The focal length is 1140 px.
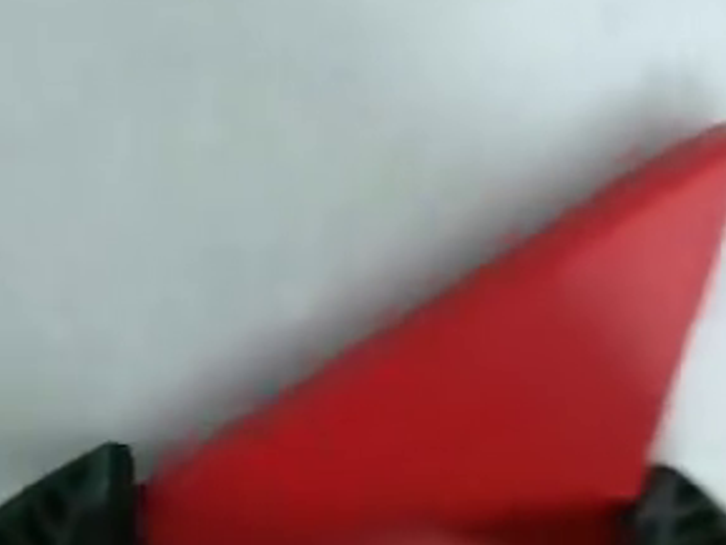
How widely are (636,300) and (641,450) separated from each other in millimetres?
17

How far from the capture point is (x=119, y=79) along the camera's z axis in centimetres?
12.8

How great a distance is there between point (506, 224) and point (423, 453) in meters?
0.03

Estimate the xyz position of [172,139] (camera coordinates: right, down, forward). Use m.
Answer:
(-0.022, -0.015, 0.129)

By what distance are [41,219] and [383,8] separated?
4.6 cm

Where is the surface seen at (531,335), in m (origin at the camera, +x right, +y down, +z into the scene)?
(0.017, 0.007, 0.122)

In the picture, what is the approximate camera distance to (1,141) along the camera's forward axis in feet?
0.42

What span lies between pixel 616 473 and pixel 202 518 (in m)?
0.04

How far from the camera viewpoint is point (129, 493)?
0.413 feet

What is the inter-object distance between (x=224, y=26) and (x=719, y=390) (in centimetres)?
6.8

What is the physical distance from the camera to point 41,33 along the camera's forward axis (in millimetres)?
127

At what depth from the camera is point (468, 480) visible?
12.6 cm

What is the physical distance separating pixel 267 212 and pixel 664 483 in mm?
51

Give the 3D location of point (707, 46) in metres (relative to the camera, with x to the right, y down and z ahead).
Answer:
(0.035, -0.023, 0.127)

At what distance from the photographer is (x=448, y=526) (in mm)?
127

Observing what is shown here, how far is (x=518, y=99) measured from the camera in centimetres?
12.8

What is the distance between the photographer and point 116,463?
12.5 centimetres

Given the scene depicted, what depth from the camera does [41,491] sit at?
117 mm
